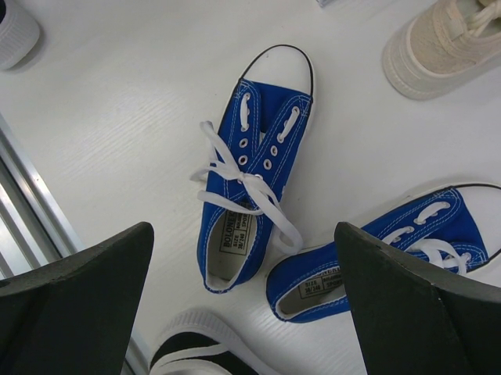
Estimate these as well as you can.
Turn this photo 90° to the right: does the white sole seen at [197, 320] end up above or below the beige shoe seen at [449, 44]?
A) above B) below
A) above
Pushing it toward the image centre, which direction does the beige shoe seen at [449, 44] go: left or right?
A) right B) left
B) left
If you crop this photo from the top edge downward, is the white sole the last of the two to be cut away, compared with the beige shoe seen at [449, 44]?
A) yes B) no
A) yes
